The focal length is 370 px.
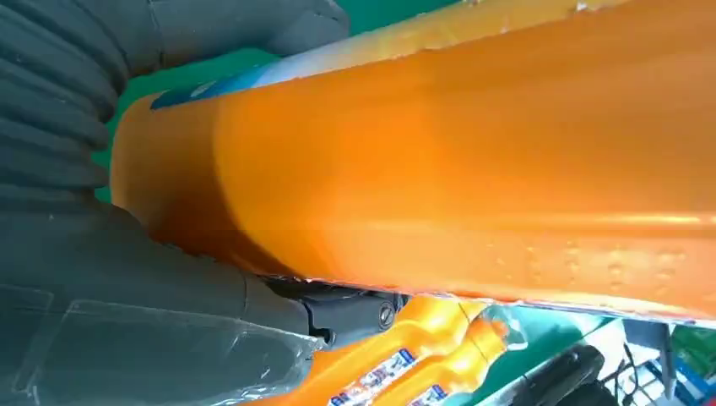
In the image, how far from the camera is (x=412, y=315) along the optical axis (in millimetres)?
311

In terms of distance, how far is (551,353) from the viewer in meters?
0.67

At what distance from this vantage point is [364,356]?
309mm

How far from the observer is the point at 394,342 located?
31.2cm

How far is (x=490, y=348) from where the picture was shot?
1.351 feet

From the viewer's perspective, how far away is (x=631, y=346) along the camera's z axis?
0.84m

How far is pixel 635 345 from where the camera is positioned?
821mm

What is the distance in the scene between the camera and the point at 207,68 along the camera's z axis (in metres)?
0.19

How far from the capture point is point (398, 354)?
0.32m
